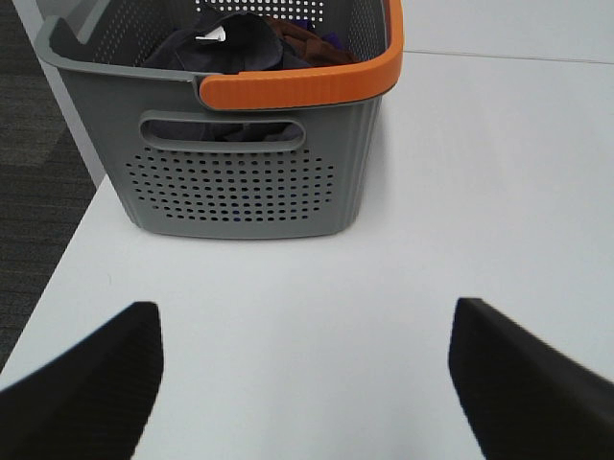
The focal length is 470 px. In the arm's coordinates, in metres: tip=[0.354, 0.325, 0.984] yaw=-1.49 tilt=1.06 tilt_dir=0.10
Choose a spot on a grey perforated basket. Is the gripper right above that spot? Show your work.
Grey perforated basket: at (250, 182)
Spot straight below the gripper: below the picture
Gap right in the picture ~ -0.044 m
Gap up in the picture ~ 0.212 m
Picture right, in the arm's axes = (cos(yaw), sin(yaw)) = (cos(-1.49), sin(-1.49)) = (0.081, -0.997)
Picture up, in the arm's axes = (-sin(yaw), cos(yaw)) = (0.997, 0.081)
Move = gap right * picture right + gap up * picture up = -0.044 * (0.081, -0.997) + 0.212 * (0.997, 0.081) = (0.208, 0.061) m
Target = tip + move = (0.354, 0.325) + (0.208, 0.061) = (0.562, 0.386) m
Length of the move = sqrt(0.208**2 + 0.061**2) = 0.217 m
Lined up (within 0.02 m)? 0.217 >= 0.02, so no
